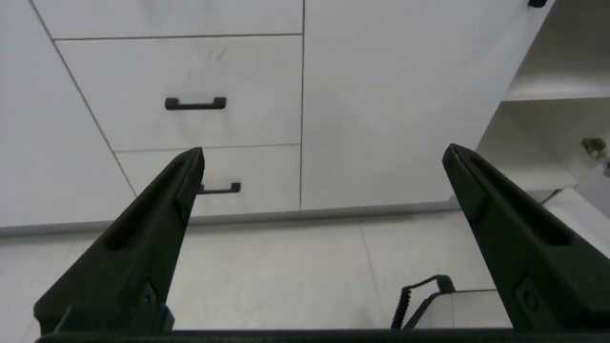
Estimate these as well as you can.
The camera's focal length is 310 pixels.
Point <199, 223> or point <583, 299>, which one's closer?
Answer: Point <583, 299>
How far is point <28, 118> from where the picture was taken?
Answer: 52.0 cm
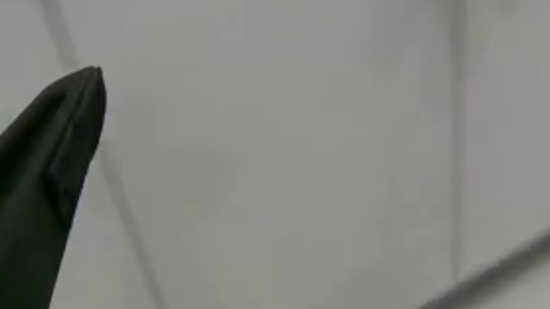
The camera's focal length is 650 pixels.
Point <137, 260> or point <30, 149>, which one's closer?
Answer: Point <30, 149>
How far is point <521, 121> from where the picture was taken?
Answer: 82.5 cm
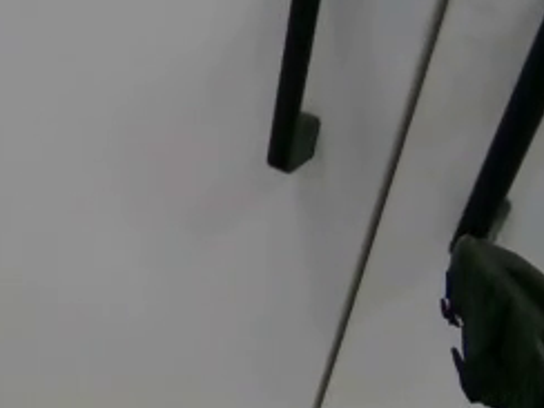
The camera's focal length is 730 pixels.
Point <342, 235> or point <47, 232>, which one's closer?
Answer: Point <342, 235>
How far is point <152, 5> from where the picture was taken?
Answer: 33.1 cm
